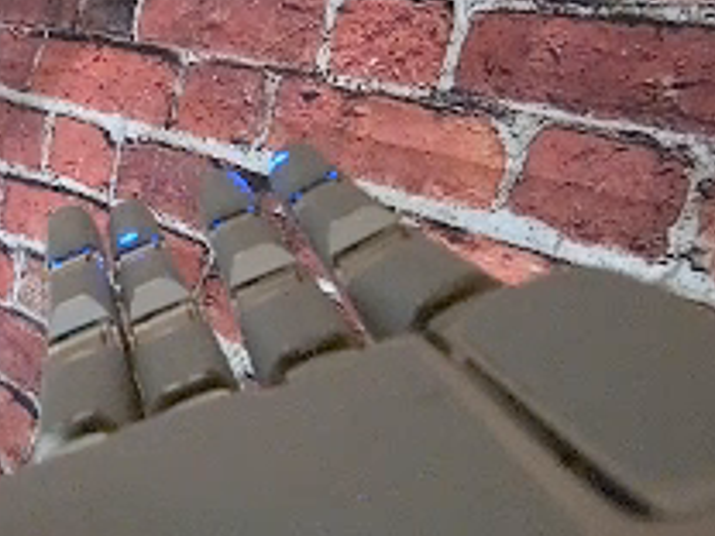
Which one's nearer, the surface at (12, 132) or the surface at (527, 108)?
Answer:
surface at (527, 108)
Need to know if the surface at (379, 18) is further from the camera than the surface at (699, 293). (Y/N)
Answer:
Y
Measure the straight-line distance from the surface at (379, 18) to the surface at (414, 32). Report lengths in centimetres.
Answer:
2.8
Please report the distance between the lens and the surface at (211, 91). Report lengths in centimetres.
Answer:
64.5
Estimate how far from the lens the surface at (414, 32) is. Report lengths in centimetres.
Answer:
57.3
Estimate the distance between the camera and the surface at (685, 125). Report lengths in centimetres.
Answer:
50.0
